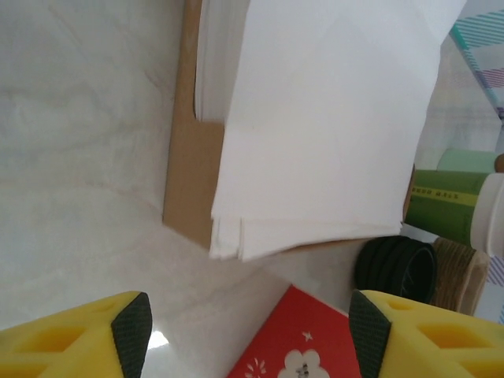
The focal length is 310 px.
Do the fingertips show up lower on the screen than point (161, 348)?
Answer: No.
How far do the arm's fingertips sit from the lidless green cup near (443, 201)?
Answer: It measures 11.9 in.
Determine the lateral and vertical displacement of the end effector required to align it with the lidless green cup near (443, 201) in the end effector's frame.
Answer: Move the gripper 8.0 in to the right and 3.0 in down.
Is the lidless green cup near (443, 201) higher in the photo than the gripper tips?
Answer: Yes.
